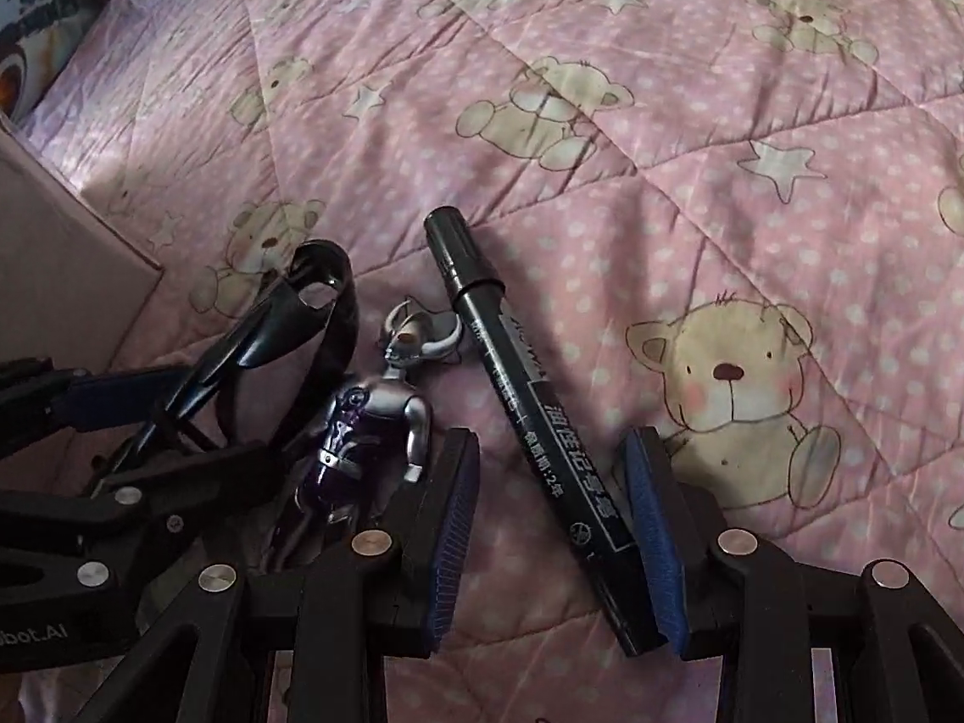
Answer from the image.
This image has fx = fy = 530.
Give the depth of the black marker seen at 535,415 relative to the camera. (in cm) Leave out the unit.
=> 12.1
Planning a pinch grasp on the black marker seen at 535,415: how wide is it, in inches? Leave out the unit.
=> 0.5
